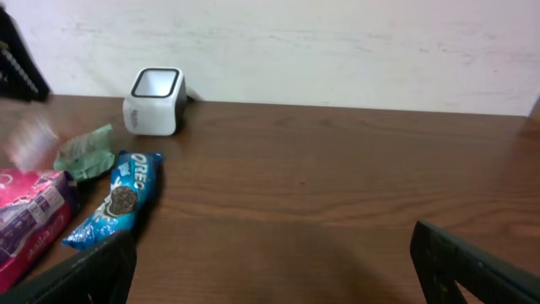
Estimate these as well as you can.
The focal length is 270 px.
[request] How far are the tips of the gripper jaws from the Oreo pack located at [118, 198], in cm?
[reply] 25.1 cm
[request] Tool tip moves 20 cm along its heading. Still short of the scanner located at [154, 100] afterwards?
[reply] Yes
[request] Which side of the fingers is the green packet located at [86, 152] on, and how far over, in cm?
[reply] 24.2 cm left
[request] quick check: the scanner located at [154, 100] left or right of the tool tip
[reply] Left
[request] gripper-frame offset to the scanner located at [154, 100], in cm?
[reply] 18.8 cm left; 3.9 cm down; 37.1 cm forward
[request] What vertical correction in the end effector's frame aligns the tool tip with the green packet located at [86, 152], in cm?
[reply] 8.0 cm down
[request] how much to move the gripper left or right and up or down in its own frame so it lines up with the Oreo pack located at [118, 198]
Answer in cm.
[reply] 15.9 cm left; 9.5 cm down
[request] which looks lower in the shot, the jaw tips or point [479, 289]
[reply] Point [479, 289]
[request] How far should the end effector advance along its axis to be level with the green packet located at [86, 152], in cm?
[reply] 25.3 cm
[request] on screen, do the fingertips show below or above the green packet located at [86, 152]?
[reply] Below
